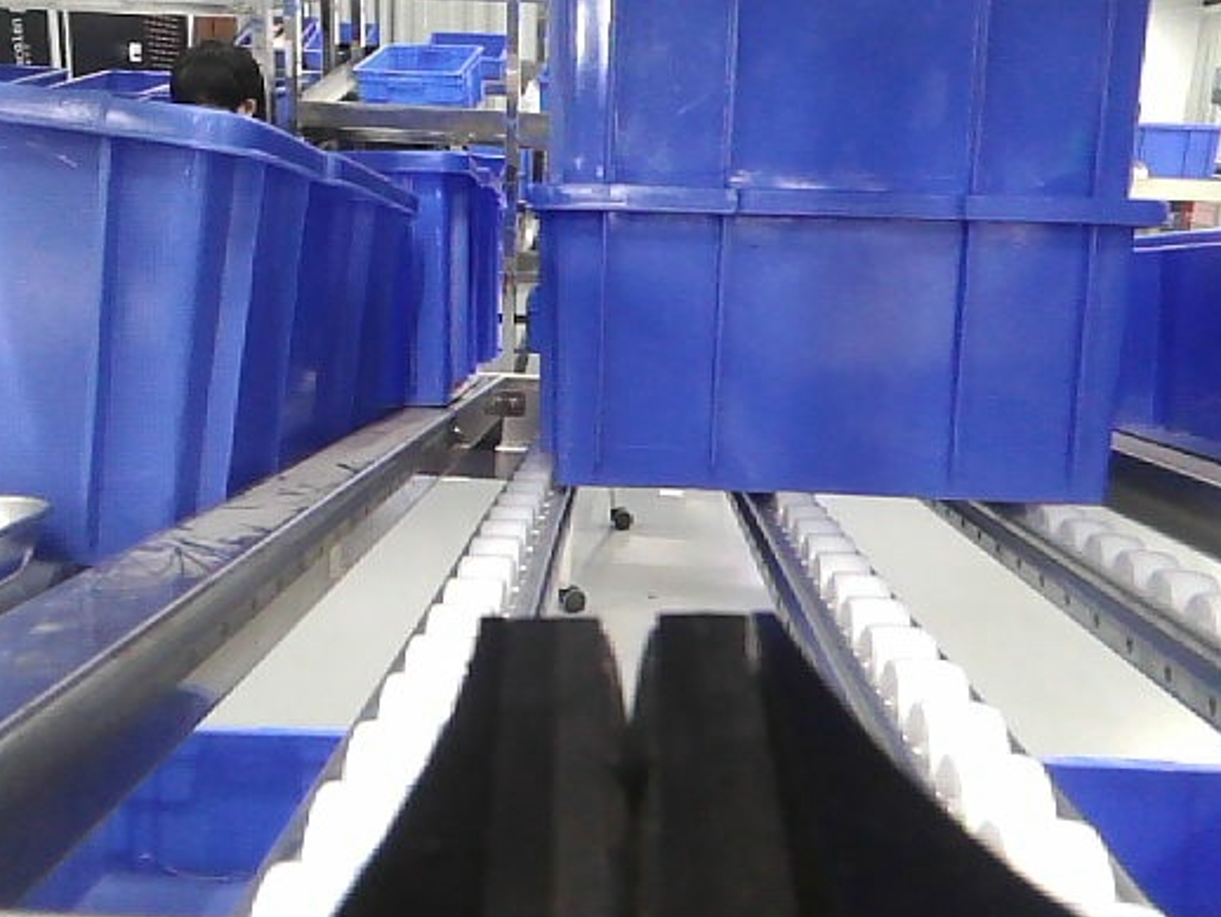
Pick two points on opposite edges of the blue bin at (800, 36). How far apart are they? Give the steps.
True size ≈ 31.4 cm
Endpoints: (551, 28), (1142, 47)
Size in the image = √((1142 − 551)² + (47 − 28)²) = 591 px
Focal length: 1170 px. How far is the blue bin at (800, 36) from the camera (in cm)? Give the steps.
Depth = focal length × true size / size in the image = 1170 × 31.4 / 591 = 62.2 cm
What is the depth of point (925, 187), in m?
0.62
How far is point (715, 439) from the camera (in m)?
0.66
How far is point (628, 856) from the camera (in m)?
0.08
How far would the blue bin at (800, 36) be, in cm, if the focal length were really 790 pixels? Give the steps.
Depth = focal length × true size / size in the image = 790 × 31.4 / 591 = 42.0 cm
